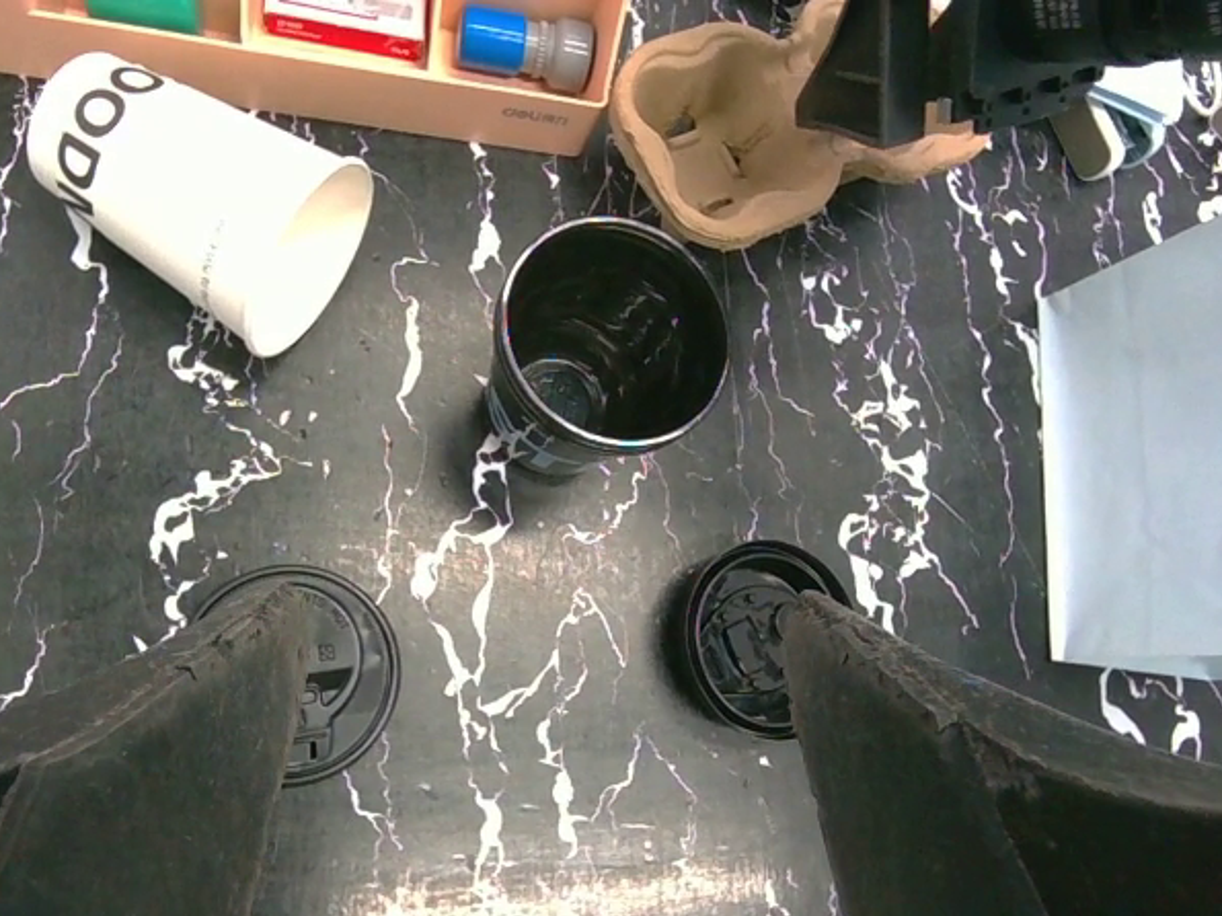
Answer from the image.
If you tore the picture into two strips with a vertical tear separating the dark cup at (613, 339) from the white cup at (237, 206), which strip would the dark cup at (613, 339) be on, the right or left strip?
Right.

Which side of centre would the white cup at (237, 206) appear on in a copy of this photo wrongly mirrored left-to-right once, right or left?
Right.

